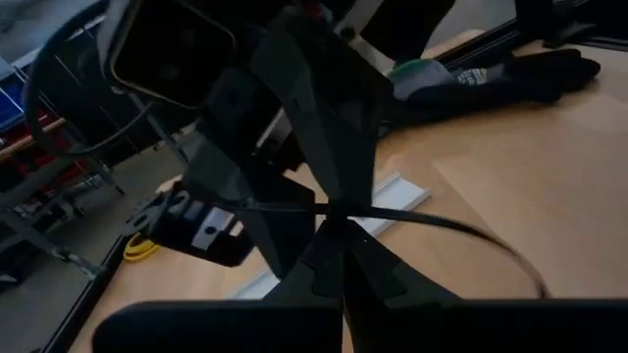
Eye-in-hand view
What's the camera's distance to the spot at pixel (64, 308)? 2047 millimetres.
Distance of the spot at pixel (319, 291) from the lens? 61 millimetres.
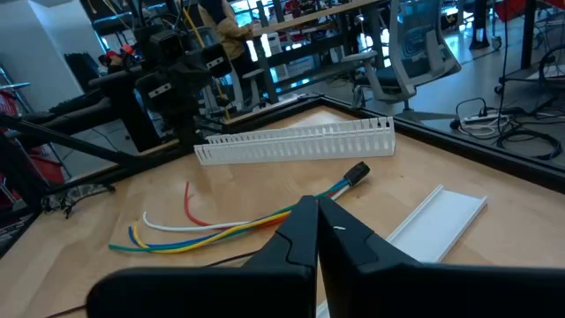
What's the camera's distance to the spot at pixel (192, 152)? 681 millimetres.
Distance of the spot at pixel (216, 44) from the lens? 588 millimetres.
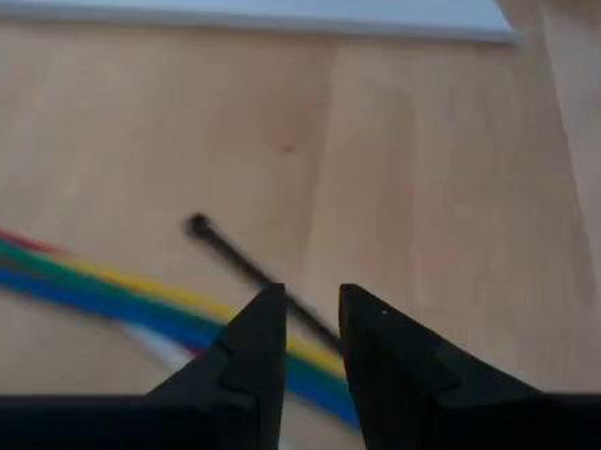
What's the camera's distance to the spot at pixel (223, 100)? 203 millimetres.
Distance of the spot at pixel (393, 151) from the lens? 213 millimetres.
